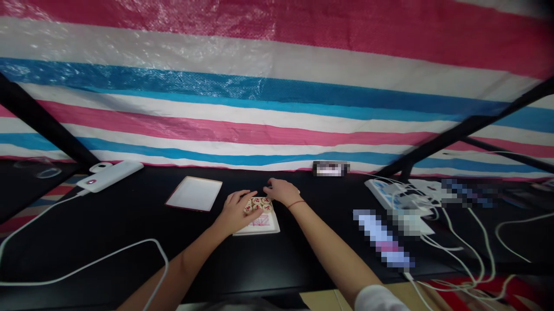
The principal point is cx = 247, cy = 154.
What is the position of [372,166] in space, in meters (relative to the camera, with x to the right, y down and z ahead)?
(0.545, 0.071, 0.596)

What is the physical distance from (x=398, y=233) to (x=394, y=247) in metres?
0.06

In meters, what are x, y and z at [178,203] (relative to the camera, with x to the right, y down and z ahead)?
(-0.188, 0.178, 0.373)

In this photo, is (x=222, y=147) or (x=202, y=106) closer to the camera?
(x=202, y=106)

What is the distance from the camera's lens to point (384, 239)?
16.55 inches

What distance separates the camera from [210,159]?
1.418 feet

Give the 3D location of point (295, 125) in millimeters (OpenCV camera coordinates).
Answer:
(122, -97, 345)

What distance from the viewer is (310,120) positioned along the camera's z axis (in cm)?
32.9

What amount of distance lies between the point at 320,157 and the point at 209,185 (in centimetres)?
43.4

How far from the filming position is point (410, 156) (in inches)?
21.04

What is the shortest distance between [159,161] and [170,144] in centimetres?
15.2

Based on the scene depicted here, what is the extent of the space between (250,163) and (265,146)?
10.8cm

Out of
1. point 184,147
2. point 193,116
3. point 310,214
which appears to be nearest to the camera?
point 310,214

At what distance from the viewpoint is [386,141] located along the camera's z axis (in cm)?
46.6

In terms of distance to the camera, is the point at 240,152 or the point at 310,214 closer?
the point at 310,214

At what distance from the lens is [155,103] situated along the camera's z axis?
30.7 cm

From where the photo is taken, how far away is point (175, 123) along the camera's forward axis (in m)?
0.34

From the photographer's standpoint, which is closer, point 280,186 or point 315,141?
point 280,186

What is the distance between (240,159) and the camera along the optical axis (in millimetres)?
444

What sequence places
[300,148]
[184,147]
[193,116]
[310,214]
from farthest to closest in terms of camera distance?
[300,148]
[184,147]
[193,116]
[310,214]

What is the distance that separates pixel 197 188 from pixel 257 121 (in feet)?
1.03

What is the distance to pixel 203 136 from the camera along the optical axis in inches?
14.41

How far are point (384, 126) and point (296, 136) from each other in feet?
0.79
